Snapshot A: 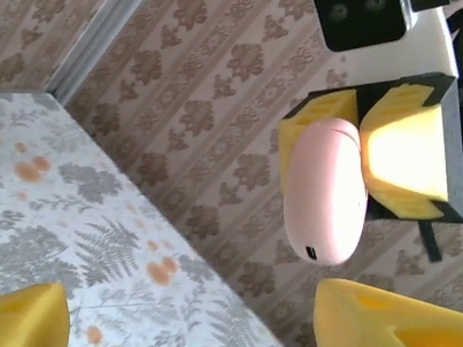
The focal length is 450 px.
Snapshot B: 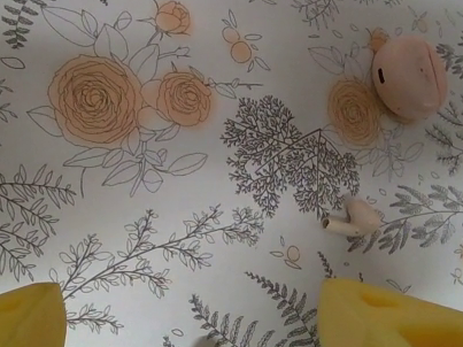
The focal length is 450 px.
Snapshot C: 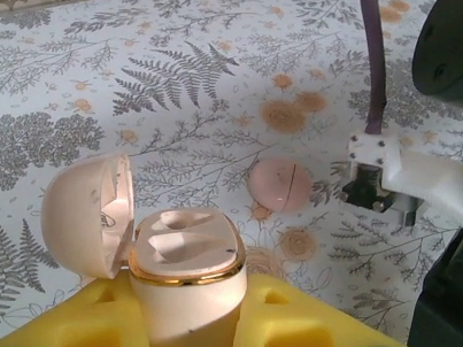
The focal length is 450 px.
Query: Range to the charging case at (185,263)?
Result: 8 cm.
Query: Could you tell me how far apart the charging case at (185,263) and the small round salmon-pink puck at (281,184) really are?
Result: 29 cm.
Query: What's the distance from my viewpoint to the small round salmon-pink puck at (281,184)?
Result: 36 cm.
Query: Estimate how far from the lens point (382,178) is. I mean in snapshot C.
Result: 24 cm.
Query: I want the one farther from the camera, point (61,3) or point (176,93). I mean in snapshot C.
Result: Point (61,3).
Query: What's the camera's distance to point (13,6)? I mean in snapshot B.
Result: 17 cm.
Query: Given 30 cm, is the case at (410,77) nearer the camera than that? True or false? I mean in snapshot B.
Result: True.
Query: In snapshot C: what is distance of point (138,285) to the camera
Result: 8 cm.
